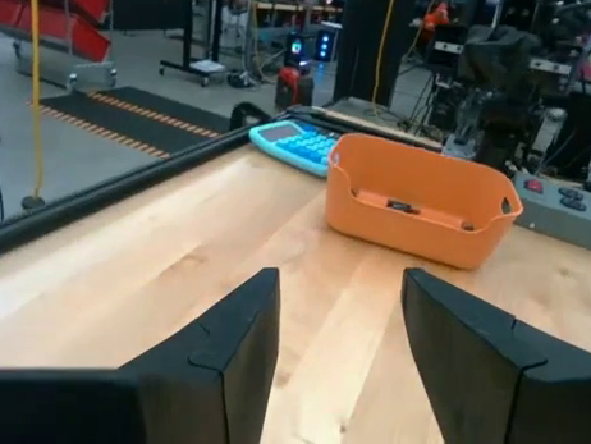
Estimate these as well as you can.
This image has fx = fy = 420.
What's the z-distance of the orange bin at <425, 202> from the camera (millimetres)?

About 531 mm from the camera.

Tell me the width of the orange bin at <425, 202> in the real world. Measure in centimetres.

18.7 cm

